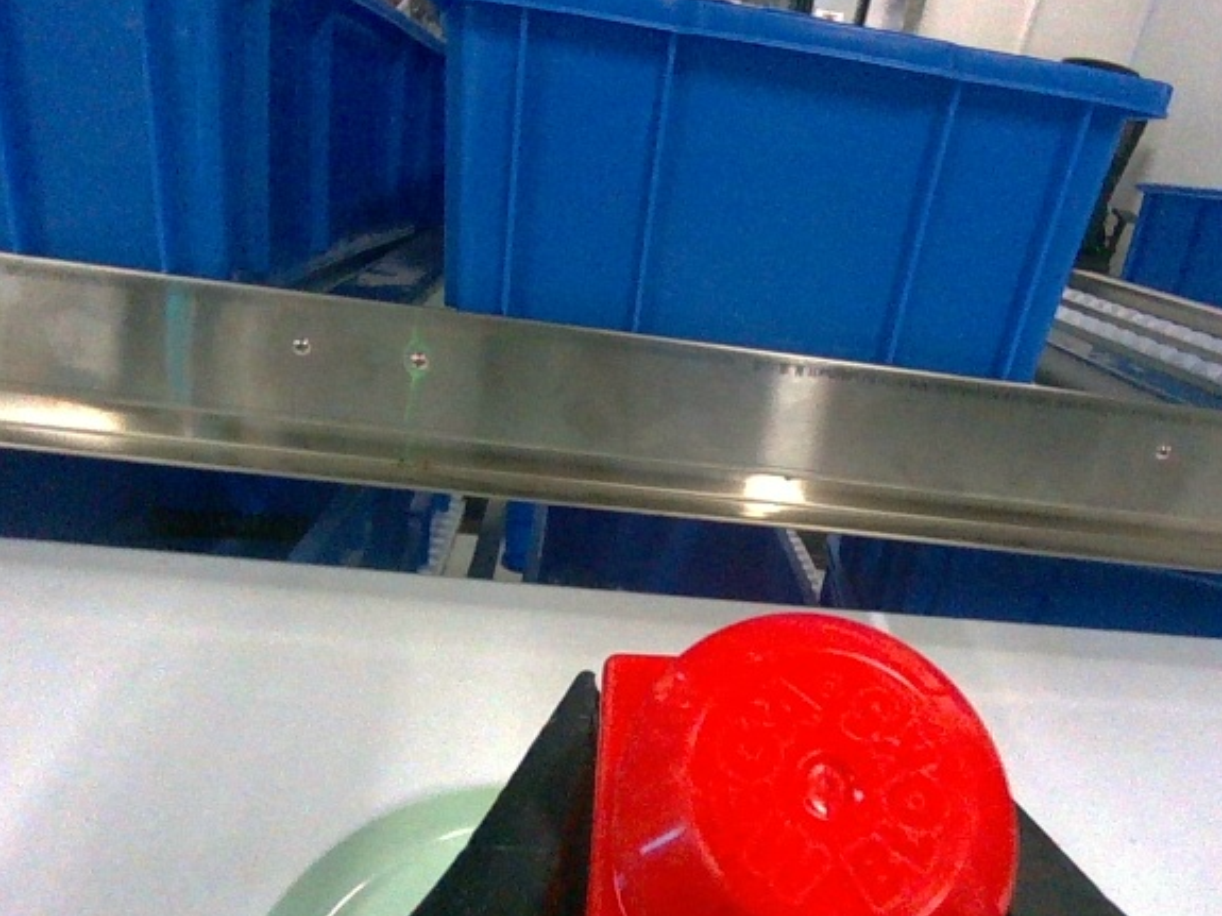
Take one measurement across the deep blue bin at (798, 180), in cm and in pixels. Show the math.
True span ≈ 32.1 cm
Endpoints: (446, 133), (1087, 219)
Span in pixels = √((1087 − 446)² + (219 − 133)²) = 647 px
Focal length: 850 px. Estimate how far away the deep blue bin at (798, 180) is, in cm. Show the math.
Distance = focal length × true span ÷ span in pixels = 850 × 32.1 ÷ 647 = 42.2 cm
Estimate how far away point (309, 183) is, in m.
0.50
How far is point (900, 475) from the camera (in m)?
0.47
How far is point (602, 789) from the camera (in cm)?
7.4
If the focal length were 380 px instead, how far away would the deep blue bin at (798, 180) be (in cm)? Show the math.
Distance = focal length × true span ÷ span in pixels = 380 × 32.1 ÷ 647 = 18.9 cm
